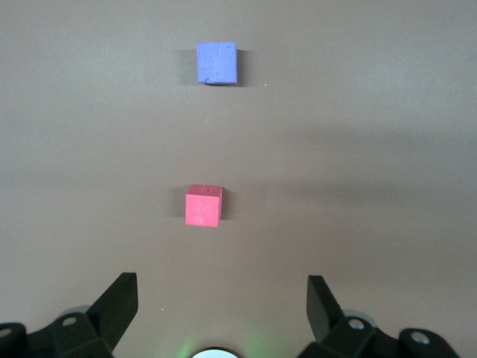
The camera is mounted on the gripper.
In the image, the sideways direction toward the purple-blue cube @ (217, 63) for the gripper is left.
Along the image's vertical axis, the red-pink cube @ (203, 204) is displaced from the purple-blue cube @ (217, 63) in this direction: down.
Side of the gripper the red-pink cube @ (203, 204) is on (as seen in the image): left
